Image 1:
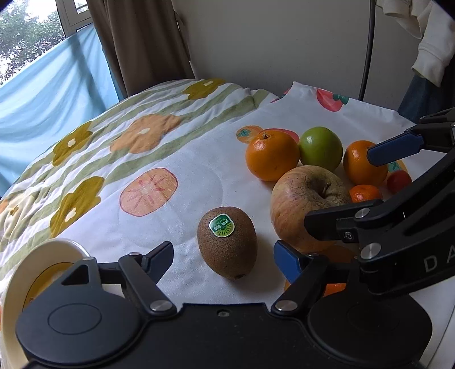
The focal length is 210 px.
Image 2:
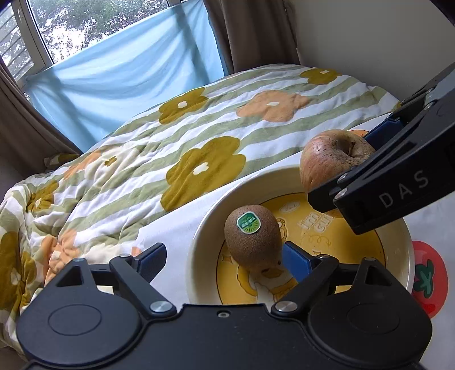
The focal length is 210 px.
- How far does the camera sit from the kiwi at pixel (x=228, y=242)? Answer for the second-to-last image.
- Around 0.158 m.
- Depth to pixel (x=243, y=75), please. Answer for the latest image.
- About 1.026 m.
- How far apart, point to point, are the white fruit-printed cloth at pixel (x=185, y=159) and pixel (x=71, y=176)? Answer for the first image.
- Somewhere around 0.648 m.
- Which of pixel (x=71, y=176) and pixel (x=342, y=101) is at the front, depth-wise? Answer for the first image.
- It's pixel (x=342, y=101).
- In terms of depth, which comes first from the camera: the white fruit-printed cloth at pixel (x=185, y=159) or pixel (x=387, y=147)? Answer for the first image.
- Pixel (x=387, y=147) is in front.
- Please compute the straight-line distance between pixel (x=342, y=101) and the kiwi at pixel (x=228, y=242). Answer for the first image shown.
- Roughly 0.323 m in a straight line.
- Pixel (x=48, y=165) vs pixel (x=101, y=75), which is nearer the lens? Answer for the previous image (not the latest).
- Pixel (x=48, y=165) is nearer.
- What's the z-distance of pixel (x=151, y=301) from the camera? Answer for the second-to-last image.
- Close to 0.063 m.
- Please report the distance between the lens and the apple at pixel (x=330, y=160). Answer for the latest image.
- The depth is 0.132 m.
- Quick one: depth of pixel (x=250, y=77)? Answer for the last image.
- Approximately 0.993 m.
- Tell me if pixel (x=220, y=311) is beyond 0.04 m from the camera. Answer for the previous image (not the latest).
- Yep
